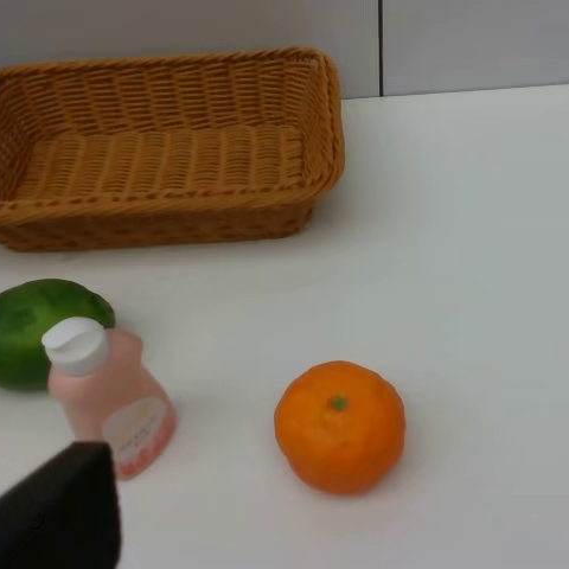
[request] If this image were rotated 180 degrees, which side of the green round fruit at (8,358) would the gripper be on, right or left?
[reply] Left.
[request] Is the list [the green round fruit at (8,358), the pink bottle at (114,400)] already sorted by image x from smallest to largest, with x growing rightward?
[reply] Yes.
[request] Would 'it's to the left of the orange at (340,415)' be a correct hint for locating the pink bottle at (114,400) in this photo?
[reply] Yes.
